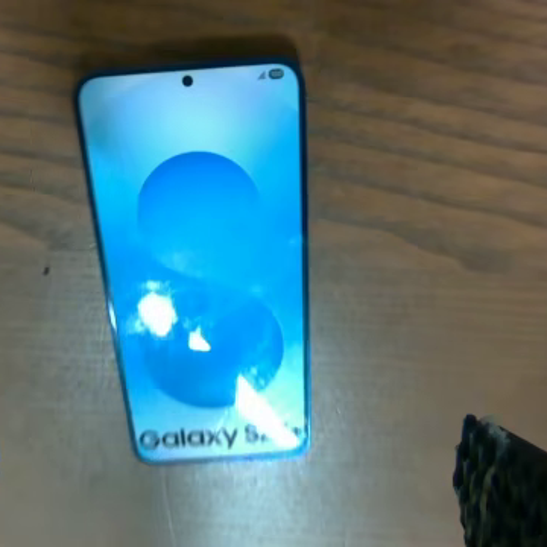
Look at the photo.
What depth does the camera see the phone at?
[a] 16.1 centimetres
[b] 4.3 centimetres
[c] 2.2 centimetres
[d] 8.3 centimetres
[a]
How much is the width of the phone?
[a] 5.0 centimetres
[b] 7.4 centimetres
[b]
